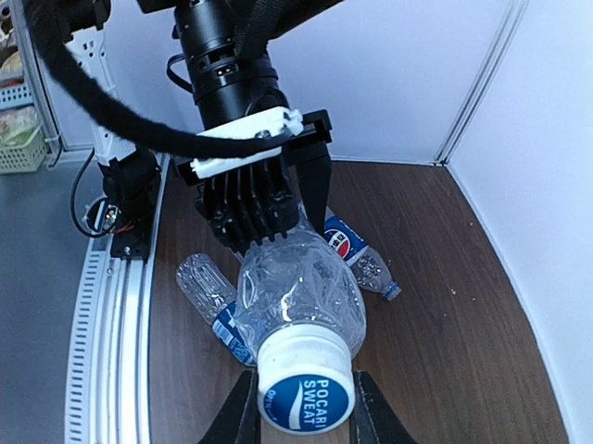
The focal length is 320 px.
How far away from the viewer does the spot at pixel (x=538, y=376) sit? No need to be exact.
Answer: Approximately 44 centimetres
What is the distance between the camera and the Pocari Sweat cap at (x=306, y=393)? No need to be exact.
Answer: Approximately 8 centimetres
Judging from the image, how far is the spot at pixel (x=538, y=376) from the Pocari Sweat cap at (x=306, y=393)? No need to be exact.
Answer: Approximately 64 centimetres
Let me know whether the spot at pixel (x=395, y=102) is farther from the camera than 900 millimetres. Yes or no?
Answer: No
